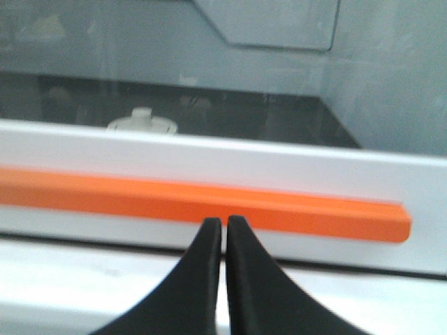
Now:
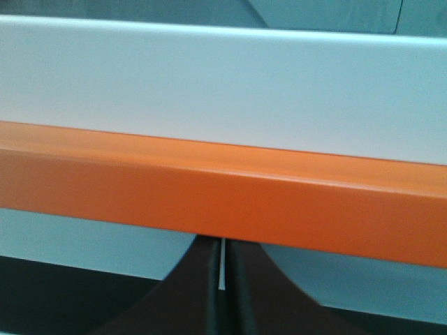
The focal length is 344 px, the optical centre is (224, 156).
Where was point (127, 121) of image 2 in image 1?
[161, 171]
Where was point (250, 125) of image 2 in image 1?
[215, 174]
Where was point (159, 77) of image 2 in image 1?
[177, 154]
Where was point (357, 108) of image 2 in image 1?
[258, 168]
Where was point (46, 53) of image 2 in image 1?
[125, 143]
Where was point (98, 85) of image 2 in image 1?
[149, 156]
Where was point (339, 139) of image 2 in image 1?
[251, 179]
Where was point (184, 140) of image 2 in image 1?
[186, 179]
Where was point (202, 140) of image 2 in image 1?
[195, 179]
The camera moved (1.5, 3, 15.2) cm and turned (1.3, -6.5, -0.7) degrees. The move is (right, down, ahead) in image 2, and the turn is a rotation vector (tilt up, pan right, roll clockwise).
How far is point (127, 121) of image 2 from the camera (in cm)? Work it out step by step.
Same point in image 1: (161, 171)
Lens distortion: small
Corrected for the turn = (161, 171) rotated by (-1.3, 6.5, 0.7) degrees = (200, 178)
Parallax in x = 200 - 127 = 73 px
Pixels from centre = 200 - 224 = -24 px
Depth = (focal length × move right - pixels from centre × move ahead) / parallax = (344 × 1.5 - (-24) × 15.2) / 73 = (516 - (-364.8)) / 73 = 880.8 / 73 = 12.1 cm
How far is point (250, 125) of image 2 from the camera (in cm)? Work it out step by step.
Same point in image 1: (215, 174)
Lens distortion: small
Corrected for the turn = (215, 174) rotated by (-1.3, 6.5, 0.7) degrees = (254, 182)
Parallax in y = 182 - 125 = 57 px
Pixels from centre = 182 - 156 = 26 px
Depth = (focal length × move down - pixels from centre × move ahead) / parallax = (344 × 3 - 26 × 15.2) / 57 = (1032 - 395.2) / 57 = 636.8 / 57 = 11.2 cm
